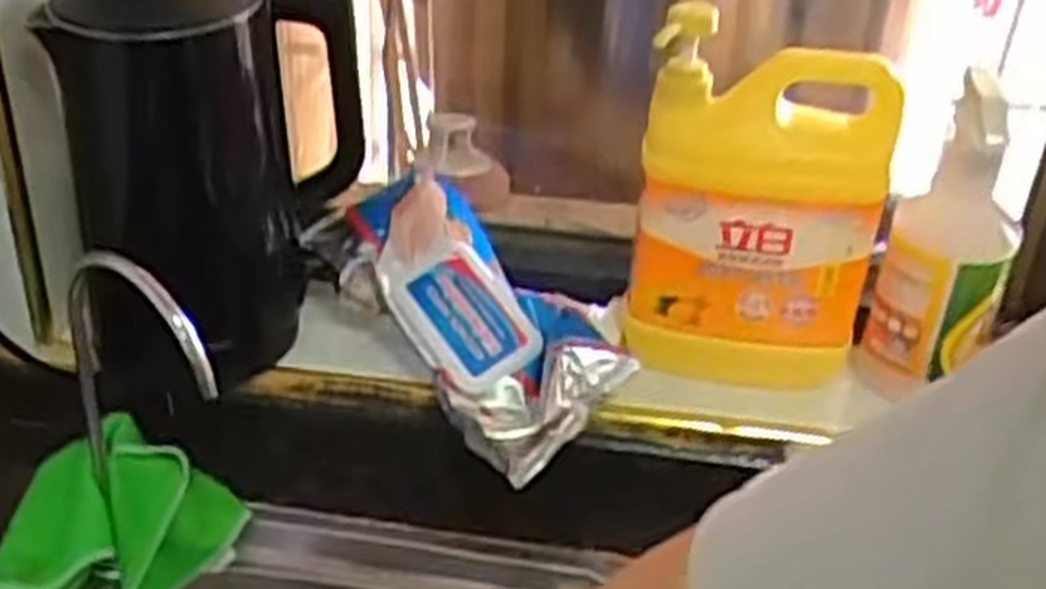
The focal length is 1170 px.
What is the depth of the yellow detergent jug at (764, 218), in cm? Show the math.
Edge pixels: (784, 48), (718, 381)
Real size ≈ 22.4 cm
Size in the image = √((784 − 718)² + (381 − 48)²) = 339 px
Depth = focal length × real size ÷ size in the image = 1170 × 22.4 ÷ 339 = 77.3 cm
